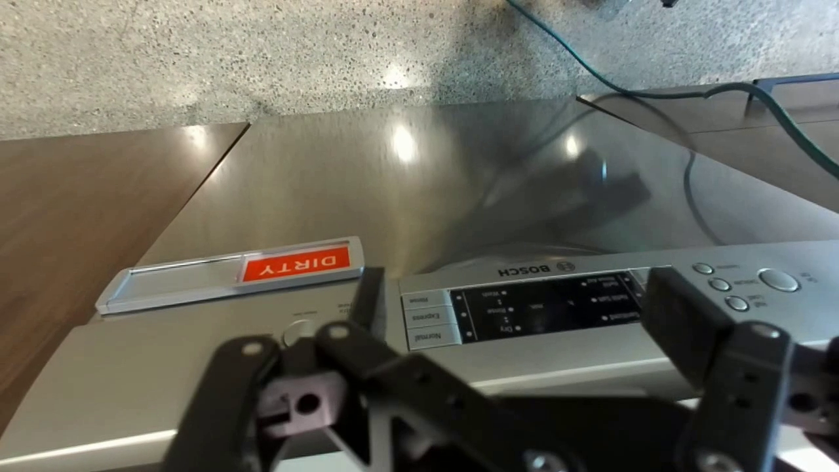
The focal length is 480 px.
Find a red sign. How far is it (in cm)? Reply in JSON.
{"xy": [322, 259], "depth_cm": 36.1}
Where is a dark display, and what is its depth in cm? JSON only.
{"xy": [554, 305], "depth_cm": 28.9}
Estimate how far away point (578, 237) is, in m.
0.388
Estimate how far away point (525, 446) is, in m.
0.072
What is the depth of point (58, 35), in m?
0.854
